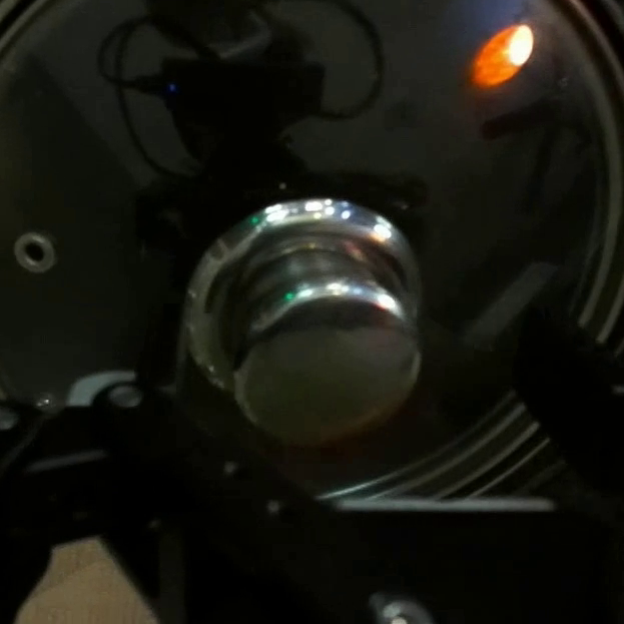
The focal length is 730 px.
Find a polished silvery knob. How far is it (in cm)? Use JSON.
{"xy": [303, 281], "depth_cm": 16.2}
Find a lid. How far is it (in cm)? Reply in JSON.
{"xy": [245, 56], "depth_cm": 17.4}
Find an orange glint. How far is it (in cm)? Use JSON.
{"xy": [504, 54], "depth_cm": 17.5}
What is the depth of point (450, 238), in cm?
19.8
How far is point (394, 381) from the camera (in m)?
0.165
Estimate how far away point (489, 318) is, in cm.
21.1
